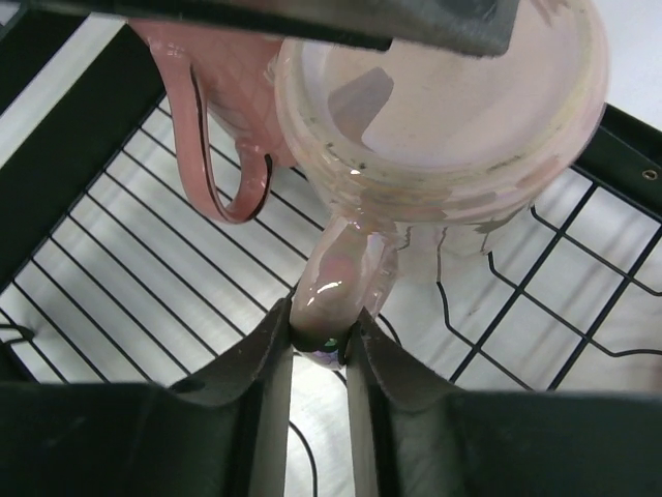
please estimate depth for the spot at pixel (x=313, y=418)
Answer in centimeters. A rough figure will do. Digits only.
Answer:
20
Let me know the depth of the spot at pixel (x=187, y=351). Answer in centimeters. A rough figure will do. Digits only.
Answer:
22
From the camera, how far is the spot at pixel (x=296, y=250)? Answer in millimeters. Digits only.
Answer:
219
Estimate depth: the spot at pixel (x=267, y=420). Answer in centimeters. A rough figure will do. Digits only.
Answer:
7
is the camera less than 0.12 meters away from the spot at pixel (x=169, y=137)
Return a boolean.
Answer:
False
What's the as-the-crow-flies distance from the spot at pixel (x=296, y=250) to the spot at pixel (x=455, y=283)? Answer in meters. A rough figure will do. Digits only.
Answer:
0.08
